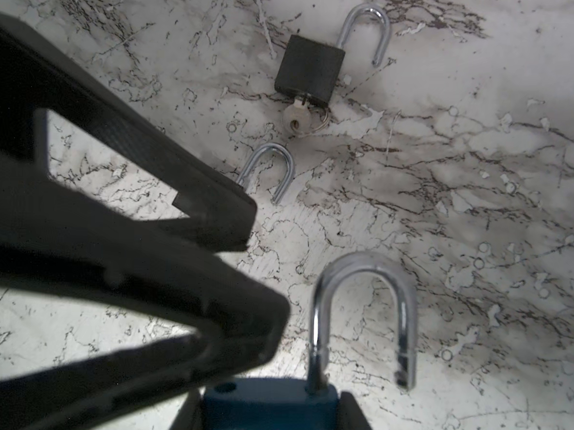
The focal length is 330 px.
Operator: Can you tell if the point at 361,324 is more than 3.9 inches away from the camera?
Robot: Yep
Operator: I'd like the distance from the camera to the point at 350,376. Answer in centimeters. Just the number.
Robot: 17.1
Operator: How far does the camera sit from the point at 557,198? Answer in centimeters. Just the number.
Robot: 17.1
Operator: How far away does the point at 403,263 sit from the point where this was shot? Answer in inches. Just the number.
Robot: 6.9
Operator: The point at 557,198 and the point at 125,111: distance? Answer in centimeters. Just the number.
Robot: 20.0
